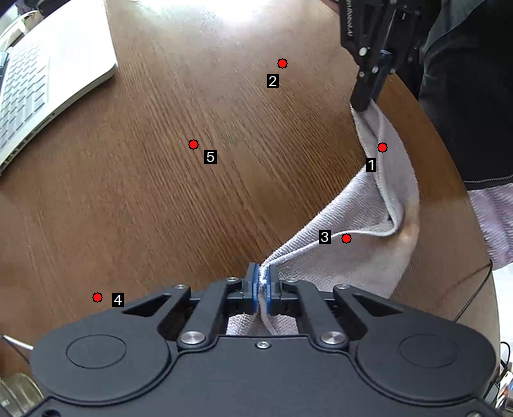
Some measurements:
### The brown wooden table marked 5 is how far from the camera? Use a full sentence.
Along the camera's viewing axis, the brown wooden table marked 5 is 22.3 cm out.

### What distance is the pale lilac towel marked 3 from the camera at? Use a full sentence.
The distance from the camera to the pale lilac towel marked 3 comes out to 19.8 cm.

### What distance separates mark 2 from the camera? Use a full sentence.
Mark 2 appears at a camera distance of 25.1 cm.

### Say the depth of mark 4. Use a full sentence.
The z-distance from the camera to mark 4 is 18.9 cm.

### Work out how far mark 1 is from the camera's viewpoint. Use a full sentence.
From the viewpoint of this photo, mark 1 is 21.3 cm away.

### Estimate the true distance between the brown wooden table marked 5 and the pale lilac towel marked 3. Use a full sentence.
The distance from the brown wooden table marked 5 to the pale lilac towel marked 3 is 16.7 cm.

